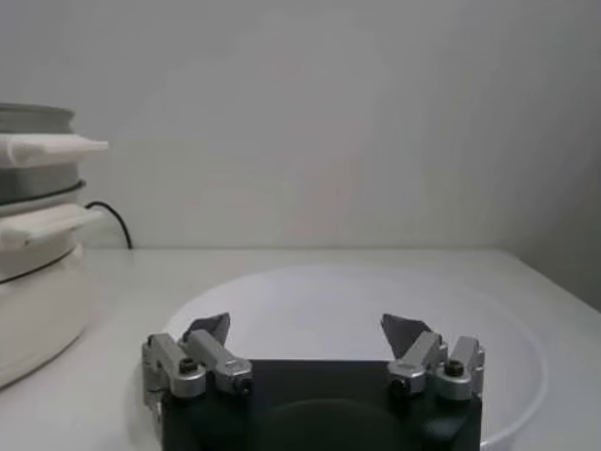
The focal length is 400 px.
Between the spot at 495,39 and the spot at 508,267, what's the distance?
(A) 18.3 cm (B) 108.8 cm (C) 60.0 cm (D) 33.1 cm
D

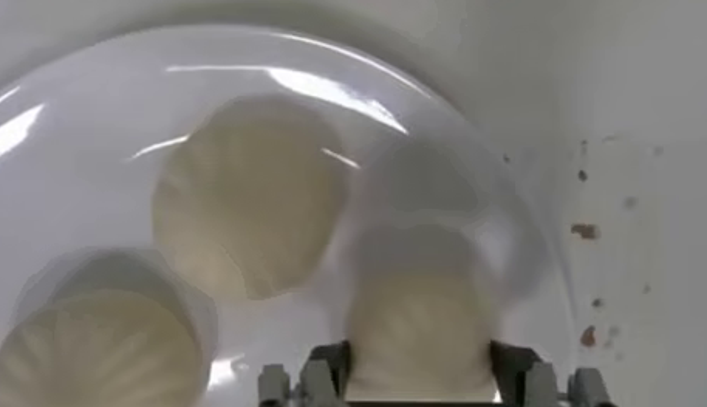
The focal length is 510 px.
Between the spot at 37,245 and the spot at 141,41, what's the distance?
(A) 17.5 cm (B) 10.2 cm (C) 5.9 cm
B

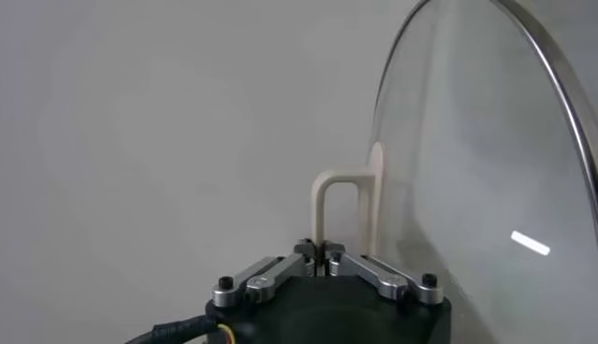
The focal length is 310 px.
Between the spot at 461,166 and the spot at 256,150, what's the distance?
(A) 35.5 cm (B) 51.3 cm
A

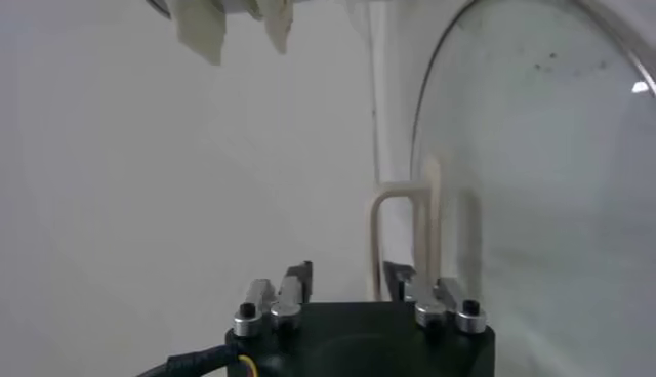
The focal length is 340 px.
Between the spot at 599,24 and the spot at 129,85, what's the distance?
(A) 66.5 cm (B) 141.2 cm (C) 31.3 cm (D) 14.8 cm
A

